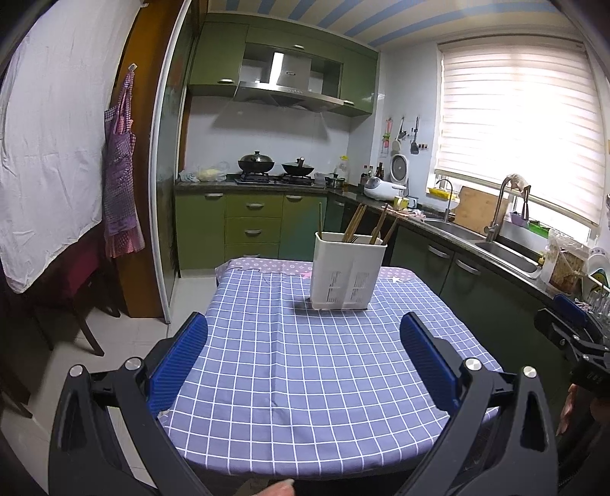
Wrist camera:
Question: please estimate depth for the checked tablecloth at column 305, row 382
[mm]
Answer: 316 mm

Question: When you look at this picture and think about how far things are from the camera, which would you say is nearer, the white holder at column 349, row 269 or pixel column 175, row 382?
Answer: pixel column 175, row 382

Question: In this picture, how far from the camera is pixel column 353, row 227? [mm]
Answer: 489 mm

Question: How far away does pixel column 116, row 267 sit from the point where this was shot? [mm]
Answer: 1107 mm

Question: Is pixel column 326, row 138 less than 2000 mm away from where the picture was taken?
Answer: nope

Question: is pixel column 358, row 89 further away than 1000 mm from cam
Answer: yep

